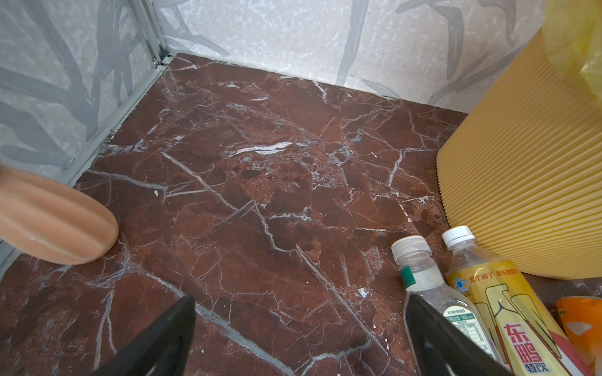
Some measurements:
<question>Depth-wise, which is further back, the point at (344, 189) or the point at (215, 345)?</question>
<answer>The point at (344, 189).</answer>
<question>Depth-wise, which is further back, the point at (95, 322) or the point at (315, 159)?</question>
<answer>The point at (315, 159).</answer>
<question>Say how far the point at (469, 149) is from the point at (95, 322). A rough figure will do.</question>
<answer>461mm.</answer>
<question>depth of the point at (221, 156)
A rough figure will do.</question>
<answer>314mm.</answer>
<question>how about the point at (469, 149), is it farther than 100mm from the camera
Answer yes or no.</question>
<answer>Yes.</answer>
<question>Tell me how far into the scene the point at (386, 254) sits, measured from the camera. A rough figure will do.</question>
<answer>274mm.</answer>
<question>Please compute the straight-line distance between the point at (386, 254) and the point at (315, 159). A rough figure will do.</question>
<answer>160mm.</answer>
